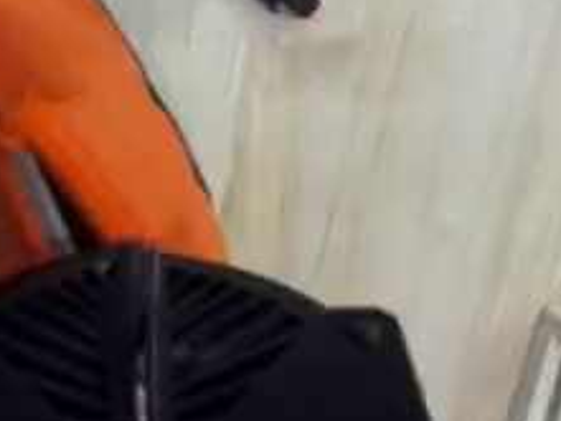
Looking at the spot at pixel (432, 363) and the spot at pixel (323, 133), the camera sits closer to the spot at pixel (323, 133).
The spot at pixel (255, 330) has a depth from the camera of 169 millimetres.
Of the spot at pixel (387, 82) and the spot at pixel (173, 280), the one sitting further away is the spot at pixel (387, 82).
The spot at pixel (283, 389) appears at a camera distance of 155 millimetres.
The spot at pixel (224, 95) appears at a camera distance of 320 millimetres.
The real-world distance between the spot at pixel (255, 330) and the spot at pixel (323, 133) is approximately 184 millimetres.
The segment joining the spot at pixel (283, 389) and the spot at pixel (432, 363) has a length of 264 millimetres.
